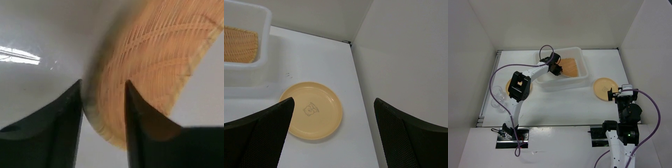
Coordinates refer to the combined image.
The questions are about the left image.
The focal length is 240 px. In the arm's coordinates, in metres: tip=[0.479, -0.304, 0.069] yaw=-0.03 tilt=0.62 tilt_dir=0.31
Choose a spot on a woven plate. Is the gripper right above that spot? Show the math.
Woven plate: at (186, 23)
Where the gripper would land: (72, 47)
Error right in the picture ≈ 0.107 m
Error up in the picture ≈ -0.009 m, ignoring height (the point only appears above the landing spot because of the viewpoint)
Picture right, in the arm's axes = (cos(yaw), sin(yaw)) = (cos(-0.03), sin(-0.03)) = (1.000, -0.030)
Picture up, in the arm's axes = (-sin(yaw), cos(yaw)) = (0.030, 1.000)
Move = error right · picture right + error up · picture up = 0.107 · (1.000, -0.030) + (-0.009) · (0.030, 1.000) = (0.107, -0.012) m
New position = tip + move = (0.479, -0.304) + (0.107, -0.012) = (0.586, -0.316) m
Length of the move = √(0.107² + (-0.012)²) = 0.108 m
Lined up (within 0.02 m)? 0.108 ≥ 0.02, so no
